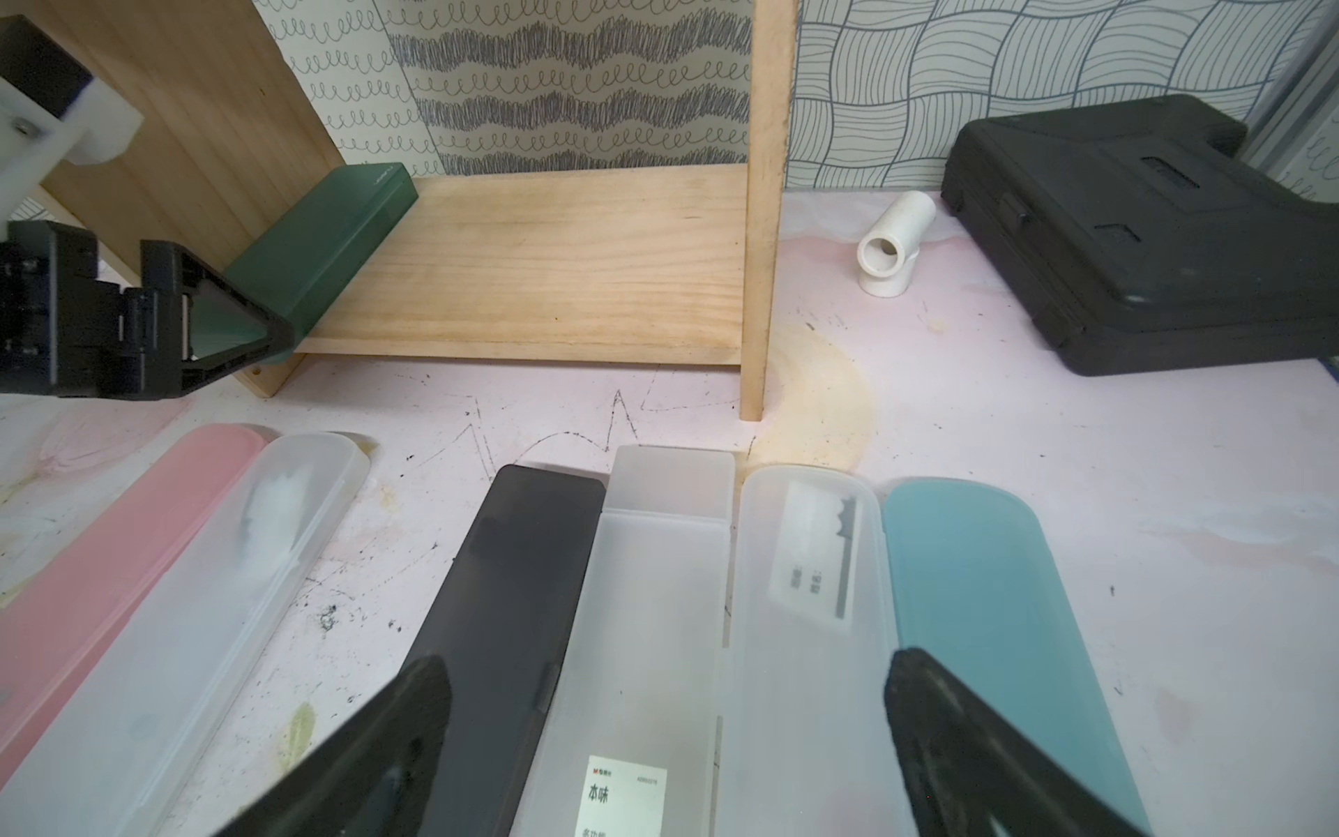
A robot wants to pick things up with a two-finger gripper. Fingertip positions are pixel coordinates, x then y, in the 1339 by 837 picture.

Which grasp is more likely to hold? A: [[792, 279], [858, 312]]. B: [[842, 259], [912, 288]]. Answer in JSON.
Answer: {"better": "B", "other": "misses"}

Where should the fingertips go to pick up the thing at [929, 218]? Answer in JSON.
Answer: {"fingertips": [[851, 236], [943, 270]]}

